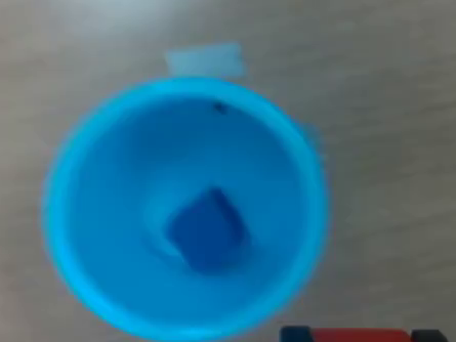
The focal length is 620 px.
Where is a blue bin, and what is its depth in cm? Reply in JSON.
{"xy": [170, 141], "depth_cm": 28.6}
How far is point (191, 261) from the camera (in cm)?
26.6
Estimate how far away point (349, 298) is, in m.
0.302
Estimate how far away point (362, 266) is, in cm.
29.9
